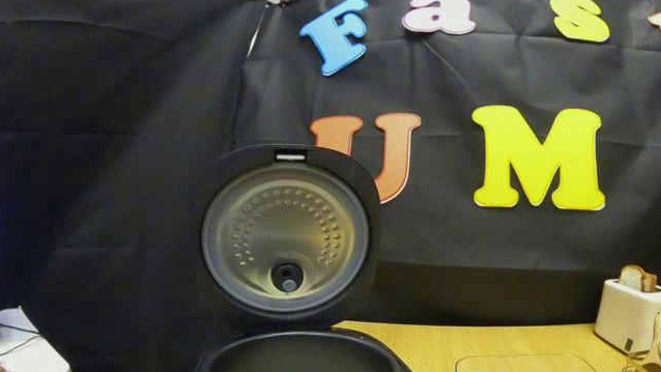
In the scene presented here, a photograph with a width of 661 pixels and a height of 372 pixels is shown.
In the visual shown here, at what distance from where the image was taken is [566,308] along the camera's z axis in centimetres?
57.8

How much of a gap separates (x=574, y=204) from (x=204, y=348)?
1.075 metres

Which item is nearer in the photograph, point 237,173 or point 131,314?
point 237,173

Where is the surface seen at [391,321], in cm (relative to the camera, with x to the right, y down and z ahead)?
(14.8, 38.4, 74.7)

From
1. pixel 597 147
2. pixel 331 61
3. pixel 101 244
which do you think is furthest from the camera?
pixel 331 61

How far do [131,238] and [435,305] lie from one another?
0.811 metres

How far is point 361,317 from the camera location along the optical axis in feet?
2.547

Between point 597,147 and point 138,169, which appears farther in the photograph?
point 138,169

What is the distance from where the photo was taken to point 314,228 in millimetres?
351

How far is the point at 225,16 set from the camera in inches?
38.07

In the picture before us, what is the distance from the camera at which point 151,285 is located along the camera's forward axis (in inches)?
30.12

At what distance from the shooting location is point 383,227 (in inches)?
30.44

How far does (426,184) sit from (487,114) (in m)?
0.245

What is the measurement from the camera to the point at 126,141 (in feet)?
2.533

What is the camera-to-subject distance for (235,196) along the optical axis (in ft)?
1.055

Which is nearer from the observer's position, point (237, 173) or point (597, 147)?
point (237, 173)

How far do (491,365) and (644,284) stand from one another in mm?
365

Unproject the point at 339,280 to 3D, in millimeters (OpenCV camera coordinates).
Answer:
(9, 121, 360)

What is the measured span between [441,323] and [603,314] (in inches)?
15.62

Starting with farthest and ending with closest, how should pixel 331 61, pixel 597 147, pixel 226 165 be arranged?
pixel 331 61, pixel 597 147, pixel 226 165

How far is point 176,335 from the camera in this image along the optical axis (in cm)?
77.3

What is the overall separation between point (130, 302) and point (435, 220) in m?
0.831

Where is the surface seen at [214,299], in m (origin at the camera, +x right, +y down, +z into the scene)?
(-0.130, 0.134, 0.323)
